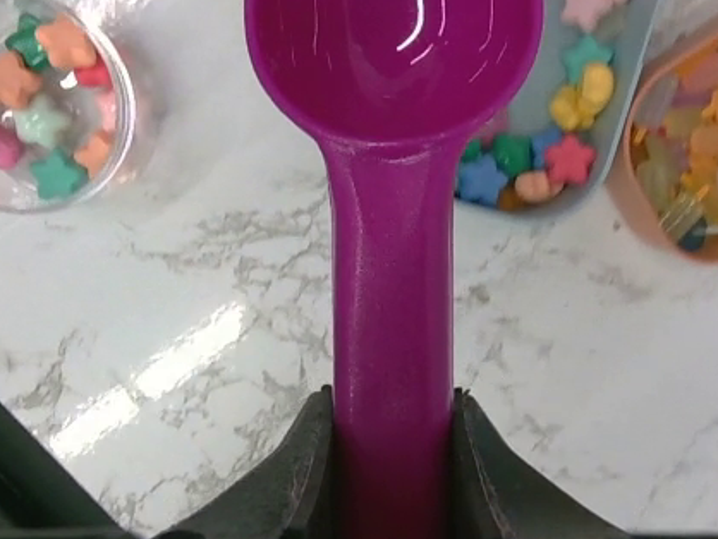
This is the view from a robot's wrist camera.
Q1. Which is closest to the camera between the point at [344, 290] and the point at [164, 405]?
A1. I'd say the point at [344, 290].

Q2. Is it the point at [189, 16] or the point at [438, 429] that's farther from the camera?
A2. The point at [189, 16] is the farther one.

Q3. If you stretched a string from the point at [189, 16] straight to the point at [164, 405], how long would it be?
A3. Just about 7.4 inches.

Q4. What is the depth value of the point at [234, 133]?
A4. About 12.9 inches.

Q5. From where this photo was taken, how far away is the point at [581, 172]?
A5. Roughly 12.2 inches from the viewpoint.

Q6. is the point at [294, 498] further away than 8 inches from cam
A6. No

